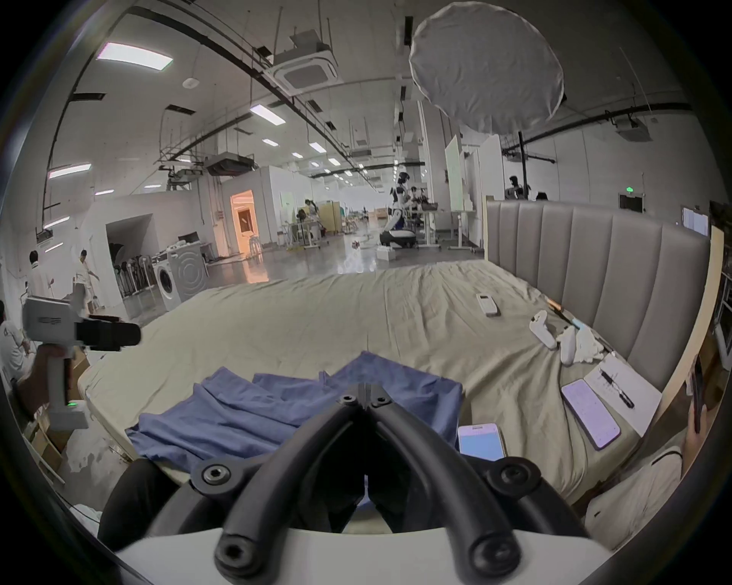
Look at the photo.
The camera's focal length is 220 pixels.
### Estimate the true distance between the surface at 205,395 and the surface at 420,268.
Approximately 107.3 cm

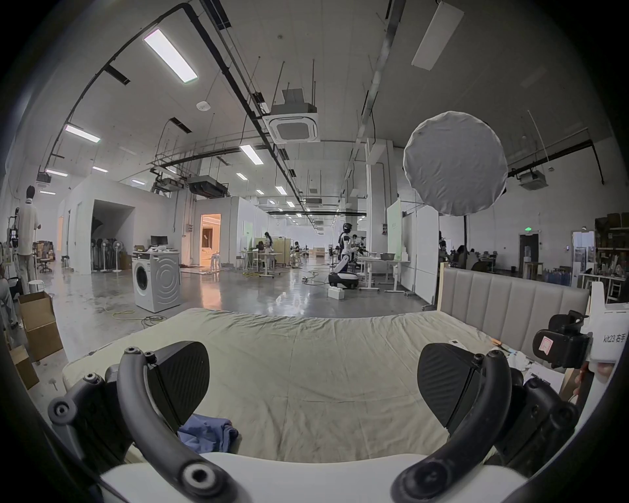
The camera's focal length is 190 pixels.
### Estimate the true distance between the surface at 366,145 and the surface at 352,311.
Approximately 625.5 cm

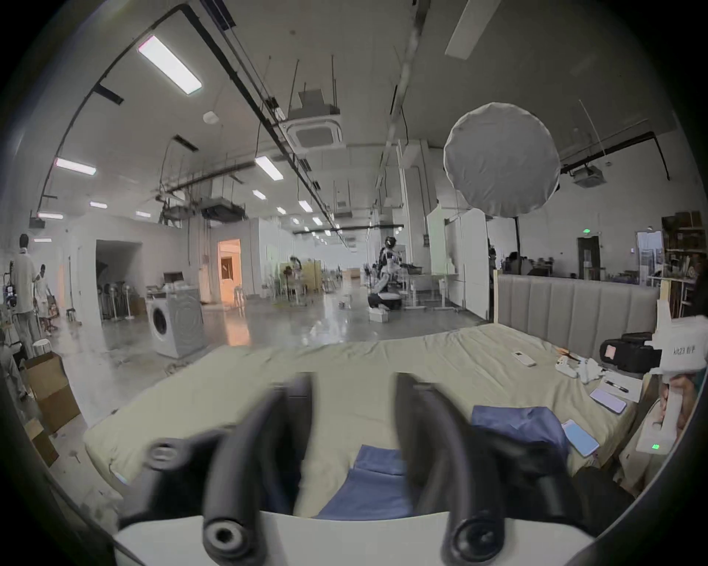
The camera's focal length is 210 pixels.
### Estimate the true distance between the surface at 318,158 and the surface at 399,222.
Approximately 396.8 cm

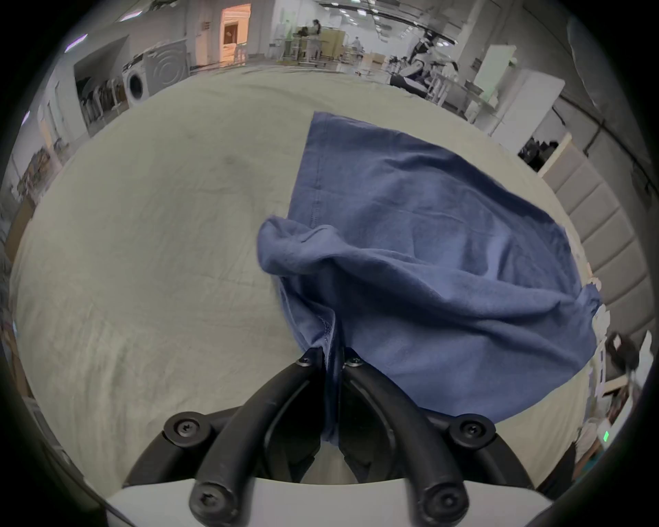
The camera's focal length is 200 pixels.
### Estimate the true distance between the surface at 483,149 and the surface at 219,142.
Approximately 59.8 cm

